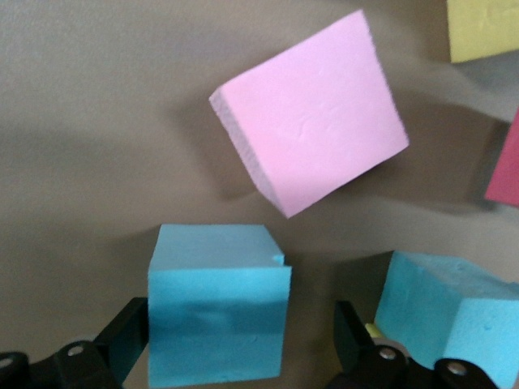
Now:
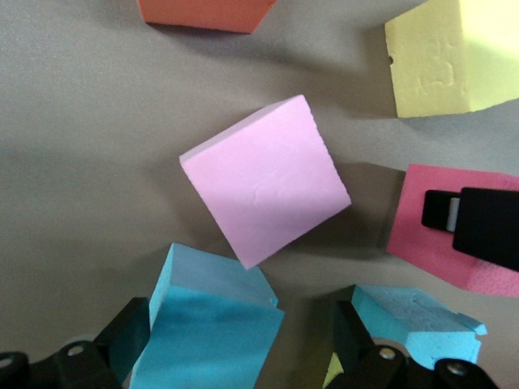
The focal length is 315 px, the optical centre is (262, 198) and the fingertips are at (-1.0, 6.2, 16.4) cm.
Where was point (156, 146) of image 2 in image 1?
[183, 85]
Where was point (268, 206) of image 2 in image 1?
[315, 143]
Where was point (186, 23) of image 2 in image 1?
out of view
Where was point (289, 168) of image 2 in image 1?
[342, 99]
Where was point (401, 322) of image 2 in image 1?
[451, 288]
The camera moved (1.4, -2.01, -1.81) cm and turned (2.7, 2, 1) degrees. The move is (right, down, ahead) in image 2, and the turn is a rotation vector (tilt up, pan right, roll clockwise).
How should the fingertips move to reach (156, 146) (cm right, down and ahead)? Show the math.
In image 1: (183, 85)
Lens distortion: small
Without the rotation = (183, 85) rotated by (-2.7, -2, -1) degrees = (171, 102)
Shift in y = 102 − 146 = -44 px
Pixels from centre = 102 − 198 = -96 px
Depth = (focal length × move down − pixels from centre × move ahead) ÷ shift = (315 × (-2.01) − (-96) × (-1.81)) ÷ (-44) = (-633.15 − 173.76) ÷ (-44) = -806.91 ÷ (-44) = 18.3 cm
Right of the camera = (x − centre x) × depth ÷ focal length = (156 − 262) × 18.3 ÷ 315 = -6.2 cm
Down from the camera = (y − centre y) × depth ÷ focal length = (146 − 198) × 18.3 ÷ 315 = -3.0 cm
From the fingertips = (right, down, depth) − fingertips = (-6.2, -3.0, 18.3) − (-1.0, 6.2, 16.4) = (-5.2, -9.2, 1.9) cm
If I closed now, would that point be between the fingertips? no
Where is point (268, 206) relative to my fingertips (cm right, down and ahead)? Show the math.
In image 1: (315, 143)
Lens distortion: small
Without the rotation = (315, 143) rotated by (-2.7, -2, -1) degrees = (303, 158)
Shift in y = 158 − 206 = -48 px
Pixels from centre = 158 − 198 = -40 px
Depth = (focal length × move down − pixels from centre × move ahead) ÷ shift = (315 × (-2.01) − (-40) × (-1.81)) ÷ (-48) = (-633.15 − 72.4) ÷ (-48) = -705.55 ÷ (-48) = 14.7 cm
Right of the camera = (x − centre x) × depth ÷ focal length = (268 − 262) × 14.7 ÷ 315 = 0.3 cm
Down from the camera = (y − centre y) × depth ÷ focal length = (206 − 198) × 14.7 ÷ 315 = 0.4 cm
From the fingertips = (right, down, depth) − fingertips = (0.3, 0.4, 14.7) − (-1.0, 6.2, 16.4) = (1.3, -5.8, -1.7) cm
If I closed now, would that point be between the fingertips? no
